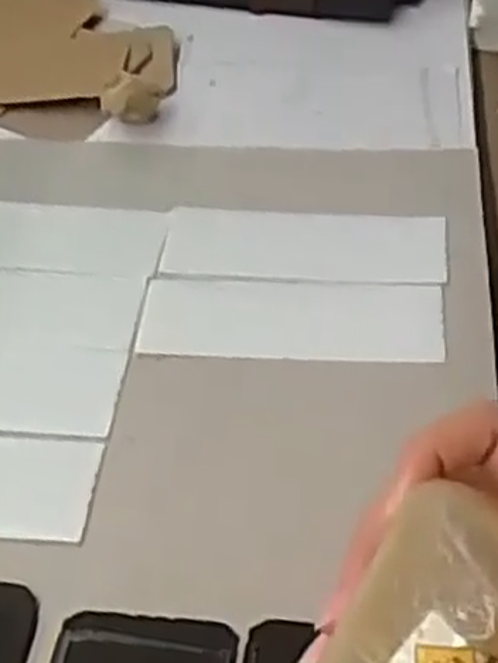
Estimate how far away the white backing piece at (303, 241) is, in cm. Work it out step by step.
Opposite edges: (166, 241), (446, 251)
Real size ≈ 15.0 cm
Apparent size = √((446 − 166)² + (251 − 241)²) = 280 px
Focal length ≈ 1020 px
Distance = focal length × real size / apparent size = 1020 × 15.0 / 280 = 54.6 cm
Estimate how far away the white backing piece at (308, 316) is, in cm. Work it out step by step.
Opposite edges: (141, 316), (445, 325)
Real size ≈ 15.2 cm
Apparent size = √((445 − 141)² + (325 − 316)²) = 304 px
Distance = focal length × real size / apparent size = 1020 × 15.2 / 304 = 51.0 cm
